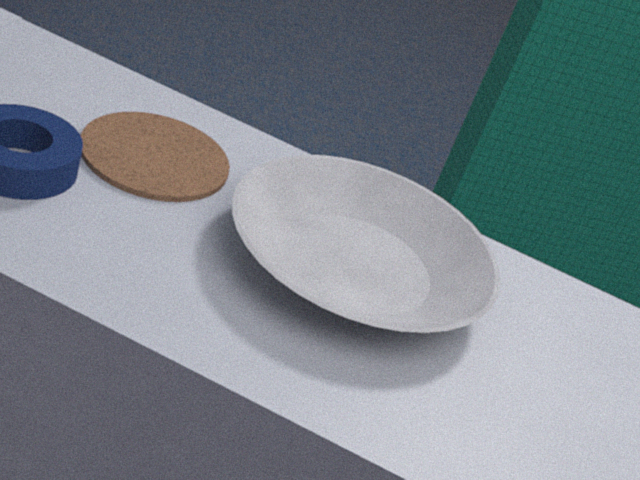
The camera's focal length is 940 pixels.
depth order the plate at <366, 243> vs point <346, 118> - farther = point <346, 118>
the coaster at <154, 156> camera distance (inches) = 21.6
camera range to point <498, 301> (inches) = 21.4
